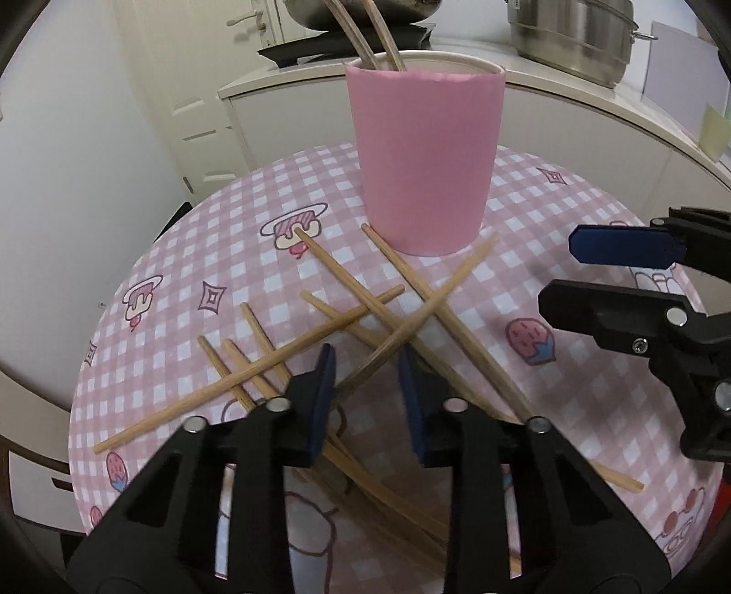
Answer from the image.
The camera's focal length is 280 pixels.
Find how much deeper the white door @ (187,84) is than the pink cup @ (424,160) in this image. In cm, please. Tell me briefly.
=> Just about 65.4 cm.
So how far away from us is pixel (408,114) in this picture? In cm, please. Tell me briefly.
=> Roughly 10.1 cm.
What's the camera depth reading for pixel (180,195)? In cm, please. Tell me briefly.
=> 132.4 cm from the camera.
